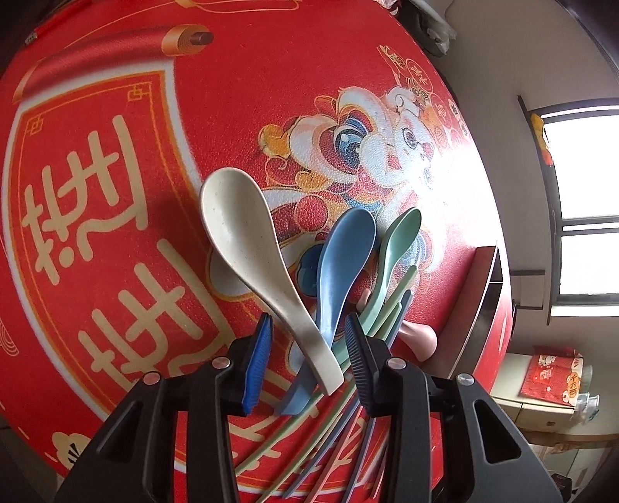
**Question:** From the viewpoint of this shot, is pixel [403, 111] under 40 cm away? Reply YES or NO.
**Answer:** YES

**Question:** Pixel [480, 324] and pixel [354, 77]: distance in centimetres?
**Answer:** 38.3 cm

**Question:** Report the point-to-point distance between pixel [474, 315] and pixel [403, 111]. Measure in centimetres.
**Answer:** 26.0 cm

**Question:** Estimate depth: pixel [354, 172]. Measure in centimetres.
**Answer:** 17.8 cm

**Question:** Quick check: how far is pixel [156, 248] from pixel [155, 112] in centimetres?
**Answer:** 8.2 cm

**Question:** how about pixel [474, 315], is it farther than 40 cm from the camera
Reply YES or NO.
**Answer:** NO

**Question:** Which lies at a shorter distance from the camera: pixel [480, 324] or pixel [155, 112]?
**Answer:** pixel [155, 112]

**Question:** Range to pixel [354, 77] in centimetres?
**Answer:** 18.9 cm

